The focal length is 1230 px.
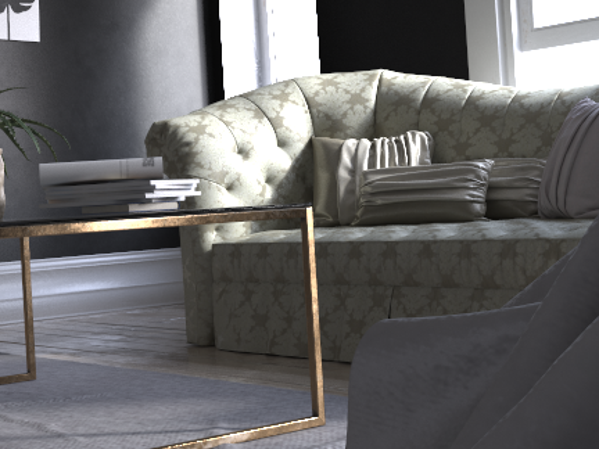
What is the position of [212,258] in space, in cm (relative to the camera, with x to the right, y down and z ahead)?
(-35, 14, 491)

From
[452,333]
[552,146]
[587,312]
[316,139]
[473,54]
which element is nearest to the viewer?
[587,312]

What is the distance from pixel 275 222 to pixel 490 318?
14.8 ft

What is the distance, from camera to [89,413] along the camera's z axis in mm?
3444

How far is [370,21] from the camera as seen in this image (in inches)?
255

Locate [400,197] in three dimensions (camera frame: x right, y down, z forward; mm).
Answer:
(376, -104, 4734)

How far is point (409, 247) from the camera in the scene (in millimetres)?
4136

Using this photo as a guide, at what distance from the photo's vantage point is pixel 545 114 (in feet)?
16.1

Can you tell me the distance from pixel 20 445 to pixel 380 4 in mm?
3947

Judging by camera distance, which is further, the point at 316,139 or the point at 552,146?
the point at 316,139

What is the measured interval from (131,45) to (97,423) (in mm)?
4081

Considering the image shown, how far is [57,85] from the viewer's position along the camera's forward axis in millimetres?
6684

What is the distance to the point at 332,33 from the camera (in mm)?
6676

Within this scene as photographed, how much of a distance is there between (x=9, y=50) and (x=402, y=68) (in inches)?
82.4

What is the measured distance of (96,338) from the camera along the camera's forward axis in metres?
5.49

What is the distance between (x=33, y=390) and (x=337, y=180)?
5.49 ft

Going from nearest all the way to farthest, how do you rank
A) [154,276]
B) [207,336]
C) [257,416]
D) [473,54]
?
[257,416]
[207,336]
[473,54]
[154,276]

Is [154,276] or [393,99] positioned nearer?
[393,99]

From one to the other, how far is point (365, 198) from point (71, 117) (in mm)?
2484

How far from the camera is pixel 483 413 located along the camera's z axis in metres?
0.60

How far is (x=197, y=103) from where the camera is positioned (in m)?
7.35

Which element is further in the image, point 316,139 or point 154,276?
point 154,276

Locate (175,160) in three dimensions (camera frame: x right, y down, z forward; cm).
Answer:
(-51, -26, 503)
